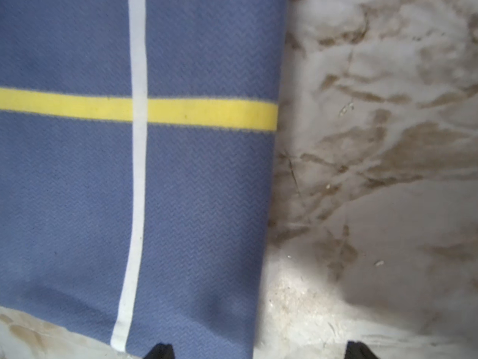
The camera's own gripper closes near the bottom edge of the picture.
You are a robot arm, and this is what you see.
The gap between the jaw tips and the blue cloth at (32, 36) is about 15.2 centimetres.
